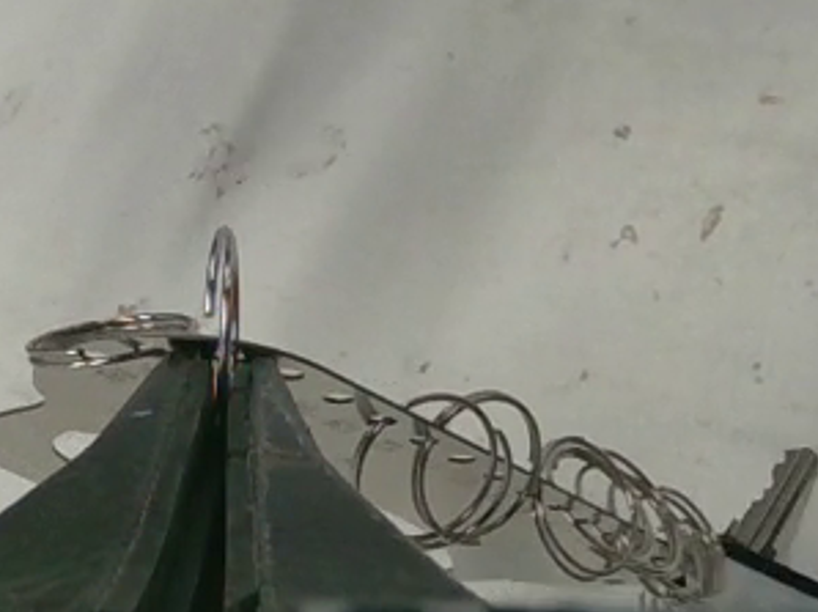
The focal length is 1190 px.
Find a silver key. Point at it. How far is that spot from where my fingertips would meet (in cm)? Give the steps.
Where the fingertips would meet: pixel (224, 378), depth ≈ 14.9 cm
Silver key: pixel (761, 531), depth ≈ 28.4 cm
Forward = object depth − fingertip depth = 28.4 − 14.9 = 13.5 cm
Right of the fingertips ≈ 12.4 cm
Down from the fingertips ≈ 5.2 cm
Straight-line distance = √(forward² + right² + down²) = √(13.5² + 12.4² + 5.2²) = 19.1 cm
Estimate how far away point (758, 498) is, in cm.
28.9
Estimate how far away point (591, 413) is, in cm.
32.3
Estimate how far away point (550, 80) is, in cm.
38.9
